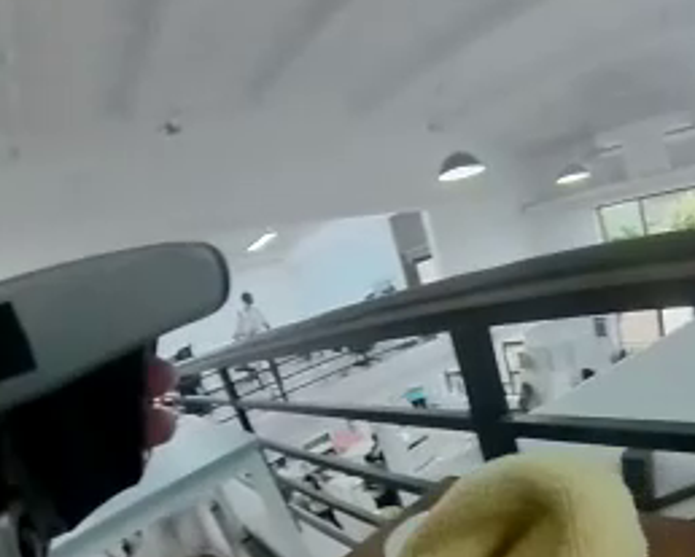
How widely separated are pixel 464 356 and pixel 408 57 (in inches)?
172.46

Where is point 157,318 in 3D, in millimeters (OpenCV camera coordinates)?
(-57, 9, 126)

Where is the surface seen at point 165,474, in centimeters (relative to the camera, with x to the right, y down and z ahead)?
(-55.3, 51.6, 110.7)

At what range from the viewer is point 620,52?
3.927 metres

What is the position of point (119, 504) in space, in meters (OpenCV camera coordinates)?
(-0.647, 0.536, 0.982)

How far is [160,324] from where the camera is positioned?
0.416 ft

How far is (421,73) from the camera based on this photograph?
4500 mm

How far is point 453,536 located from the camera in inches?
2.96

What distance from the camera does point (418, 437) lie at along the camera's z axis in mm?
4827

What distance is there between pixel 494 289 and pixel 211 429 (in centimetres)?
134.3

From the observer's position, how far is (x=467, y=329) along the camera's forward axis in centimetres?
57.7

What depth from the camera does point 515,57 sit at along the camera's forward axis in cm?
425.2

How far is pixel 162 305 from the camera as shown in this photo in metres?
0.127

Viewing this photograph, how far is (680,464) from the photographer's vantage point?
1380 millimetres
